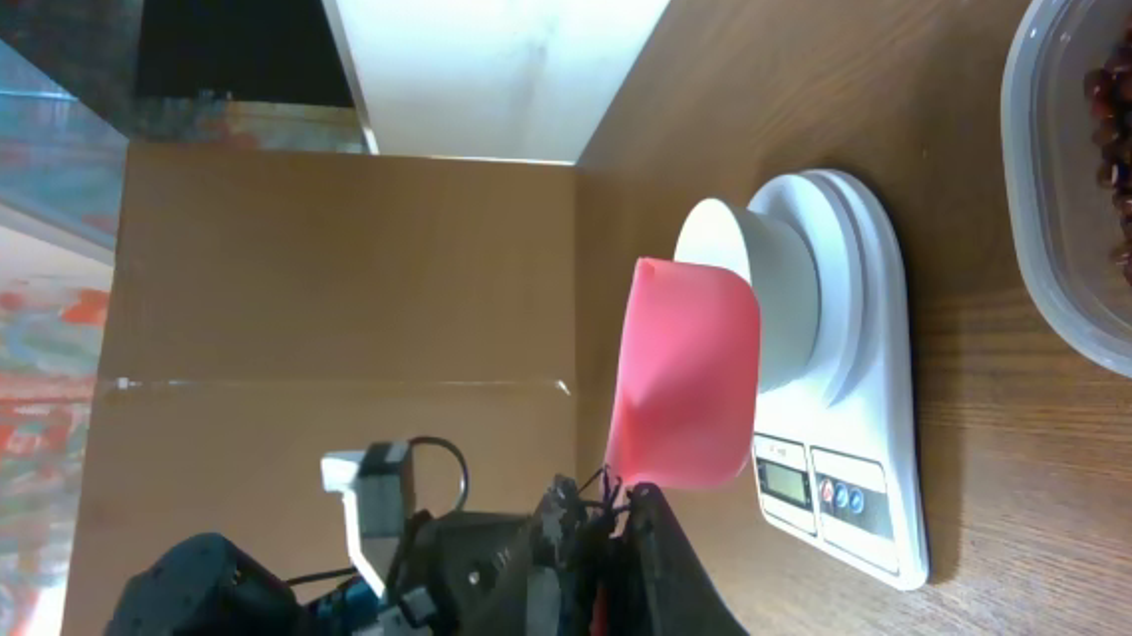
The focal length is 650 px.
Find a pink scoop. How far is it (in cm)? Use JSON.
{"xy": [683, 424], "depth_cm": 10.5}
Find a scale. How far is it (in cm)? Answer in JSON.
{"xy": [832, 448], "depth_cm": 35.5}
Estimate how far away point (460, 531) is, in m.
0.368
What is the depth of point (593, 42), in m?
0.812
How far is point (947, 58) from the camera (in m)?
0.308
